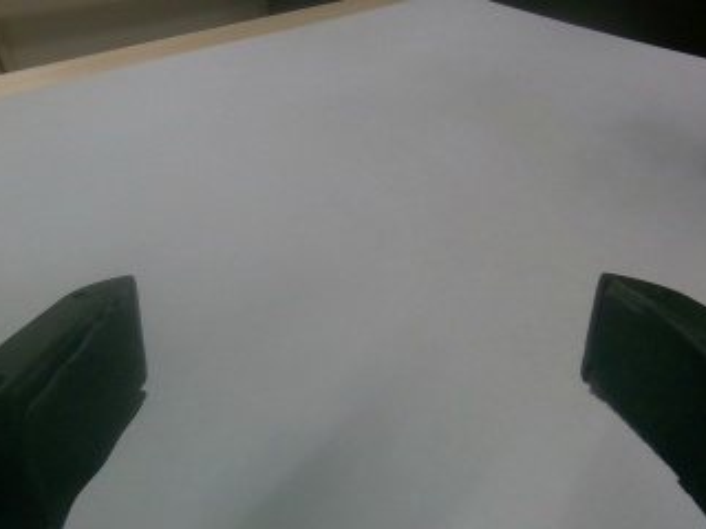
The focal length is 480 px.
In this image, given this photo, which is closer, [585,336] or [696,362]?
[696,362]

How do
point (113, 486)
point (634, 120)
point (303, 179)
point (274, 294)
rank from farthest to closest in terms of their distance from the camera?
point (634, 120) > point (303, 179) > point (274, 294) > point (113, 486)

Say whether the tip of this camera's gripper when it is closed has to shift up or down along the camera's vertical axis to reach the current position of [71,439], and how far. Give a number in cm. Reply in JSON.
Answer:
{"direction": "down", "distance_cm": 1.8}

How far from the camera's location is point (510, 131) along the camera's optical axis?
0.34 m

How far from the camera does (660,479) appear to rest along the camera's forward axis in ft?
0.55

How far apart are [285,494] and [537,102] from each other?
0.34m

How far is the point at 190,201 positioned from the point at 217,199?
1.4 centimetres

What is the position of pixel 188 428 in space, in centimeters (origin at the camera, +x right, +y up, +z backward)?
(-5.7, -5.6, -16.0)

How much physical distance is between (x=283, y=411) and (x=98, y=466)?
0.10 metres

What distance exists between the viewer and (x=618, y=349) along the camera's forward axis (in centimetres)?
8.7

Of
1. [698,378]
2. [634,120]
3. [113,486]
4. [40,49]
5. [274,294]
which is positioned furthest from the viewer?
[40,49]

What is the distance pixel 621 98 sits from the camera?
0.40m

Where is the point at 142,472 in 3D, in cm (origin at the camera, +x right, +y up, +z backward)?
(-6.8, -6.7, -14.8)

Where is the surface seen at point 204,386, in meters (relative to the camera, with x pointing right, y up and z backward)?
(-0.055, -0.045, -0.173)

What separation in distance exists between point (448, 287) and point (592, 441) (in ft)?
0.27

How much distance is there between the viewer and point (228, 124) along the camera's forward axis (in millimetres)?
313

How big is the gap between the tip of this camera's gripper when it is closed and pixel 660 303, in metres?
0.06

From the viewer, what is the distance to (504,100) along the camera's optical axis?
37.6cm

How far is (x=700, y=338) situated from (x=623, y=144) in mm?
313

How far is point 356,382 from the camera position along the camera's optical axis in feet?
0.59

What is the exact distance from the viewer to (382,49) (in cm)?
43.4

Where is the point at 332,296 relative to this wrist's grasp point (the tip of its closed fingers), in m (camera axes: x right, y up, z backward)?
(-0.010, -0.007, -0.098)

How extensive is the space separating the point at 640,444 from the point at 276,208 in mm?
186

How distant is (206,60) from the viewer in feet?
1.27

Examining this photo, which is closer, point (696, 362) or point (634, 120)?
point (696, 362)

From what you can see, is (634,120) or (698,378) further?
(634,120)

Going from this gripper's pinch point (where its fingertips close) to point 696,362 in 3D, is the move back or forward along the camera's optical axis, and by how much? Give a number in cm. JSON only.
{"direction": "back", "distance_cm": 4.2}
